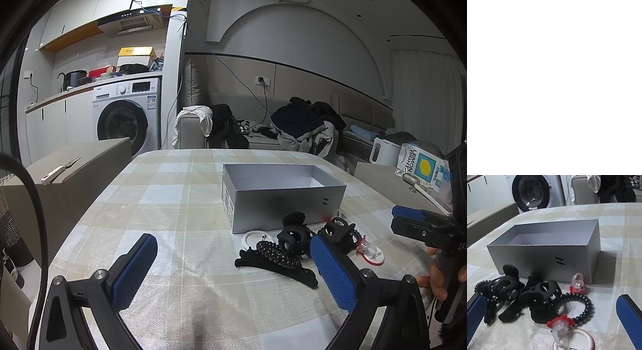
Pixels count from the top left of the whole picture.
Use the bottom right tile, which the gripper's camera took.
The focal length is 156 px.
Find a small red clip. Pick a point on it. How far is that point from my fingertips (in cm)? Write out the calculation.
Where the fingertips would meet: pixel (553, 292), depth ≈ 12.9 cm
Small red clip: pixel (579, 284), depth ≈ 20.3 cm
Forward = object depth − fingertip depth = 20.3 − 12.9 = 7.4 cm
Right of the fingertips ≈ 3.5 cm
Down from the fingertips ≈ 1.0 cm
Total distance = √(forward² + right² + down²) = √(7.4² + 3.5² + 1.0²) = 8.2 cm
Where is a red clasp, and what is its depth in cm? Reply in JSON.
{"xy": [574, 346], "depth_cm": 13.6}
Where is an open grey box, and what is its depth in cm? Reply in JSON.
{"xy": [547, 251], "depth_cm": 21.4}
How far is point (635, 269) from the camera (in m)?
0.217
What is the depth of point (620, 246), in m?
0.285
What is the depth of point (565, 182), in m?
1.379
